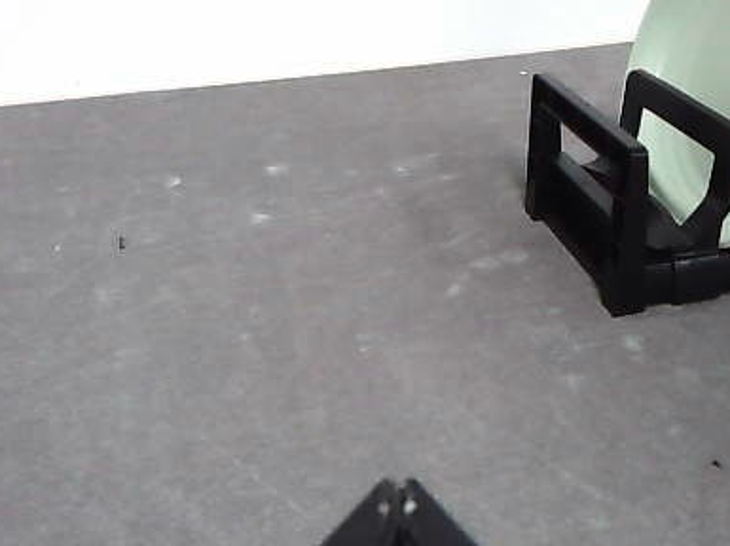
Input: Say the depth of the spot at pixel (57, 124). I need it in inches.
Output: 25.3
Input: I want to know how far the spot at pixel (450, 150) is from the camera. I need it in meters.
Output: 0.565
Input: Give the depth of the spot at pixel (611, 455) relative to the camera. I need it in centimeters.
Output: 30.3
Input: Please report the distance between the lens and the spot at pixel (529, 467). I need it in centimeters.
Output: 29.9
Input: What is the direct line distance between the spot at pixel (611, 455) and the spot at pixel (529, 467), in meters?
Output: 0.030
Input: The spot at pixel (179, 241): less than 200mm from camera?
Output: no
